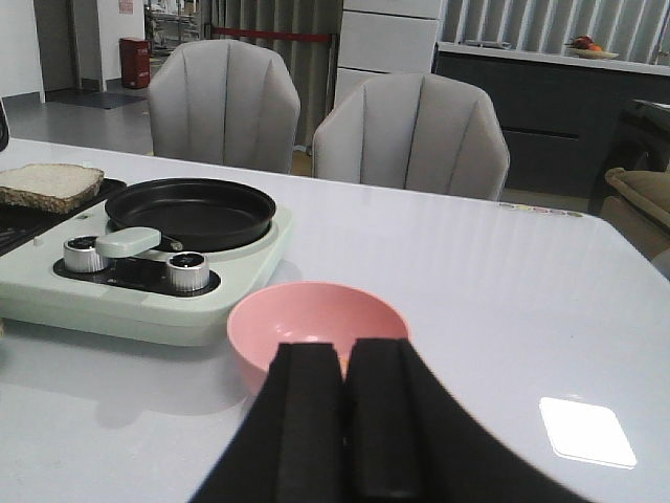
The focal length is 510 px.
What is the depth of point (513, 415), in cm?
39.3
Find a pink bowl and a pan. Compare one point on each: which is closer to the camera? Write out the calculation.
Pink bowl: pixel (304, 311), depth ≈ 42.2 cm
Pan: pixel (199, 214), depth ≈ 55.6 cm
Compare the depths: 42.2 < 55.6
Closer: pink bowl
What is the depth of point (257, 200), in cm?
56.9
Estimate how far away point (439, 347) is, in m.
0.468
